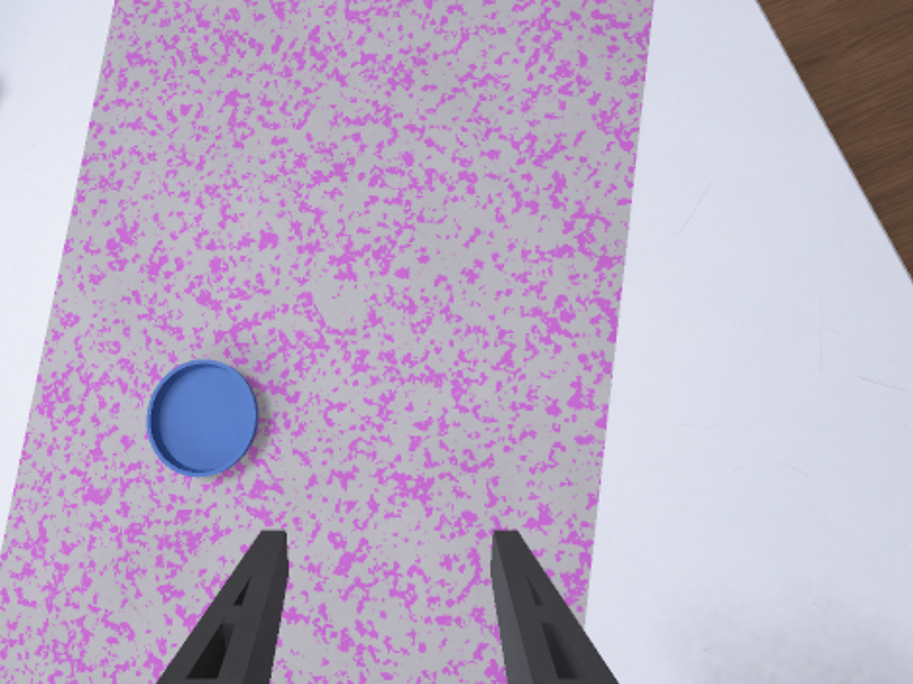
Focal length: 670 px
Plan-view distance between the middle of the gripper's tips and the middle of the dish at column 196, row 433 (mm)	123 mm
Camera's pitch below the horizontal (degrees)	79°
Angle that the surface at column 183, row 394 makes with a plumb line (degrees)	89°
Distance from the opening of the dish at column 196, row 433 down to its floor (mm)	6 mm
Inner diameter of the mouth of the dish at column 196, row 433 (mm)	49 mm
